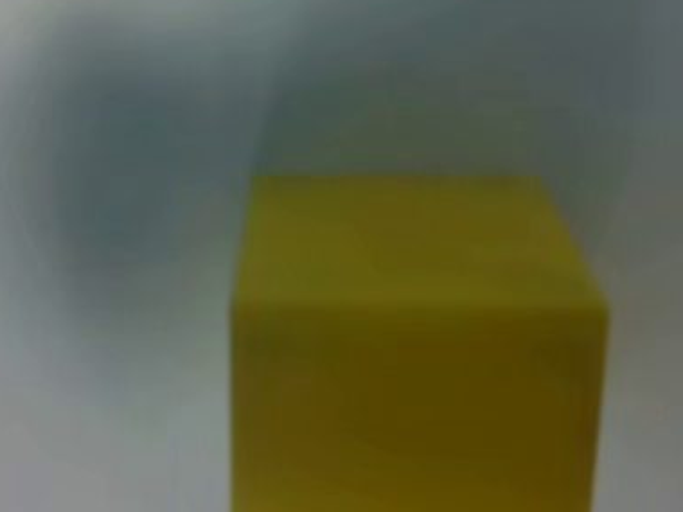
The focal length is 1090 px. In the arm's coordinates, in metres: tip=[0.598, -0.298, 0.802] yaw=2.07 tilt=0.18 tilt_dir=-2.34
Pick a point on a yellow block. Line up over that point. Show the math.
Yellow block: at (417, 361)
Going straight down, the gripper lands at: (308, 420)
Error right in the picture: about 0.012 m
Error up in the picture: about 0.009 m
Picture right, in the arm's axes = (cos(yaw), sin(yaw)) = (cos(2.07), sin(2.07)) = (-0.479, 0.878)
Picture up, in the arm's axes = (-sin(yaw), cos(yaw)) = (-0.878, -0.479)
Move = error right * picture right + error up * picture up = 0.012 * (-0.479, 0.878) + 0.009 * (-0.878, -0.479) = (-0.014, 0.006) m
Goal = tip + move = (0.598, -0.298) + (-0.014, 0.006) = (0.584, -0.292) m
Length of the move = sqrt((-0.014)^2 + 0.006^2) = 0.015 m
Lined up to begin with (within 0.02 m)? 0.015 < 0.02, so yes
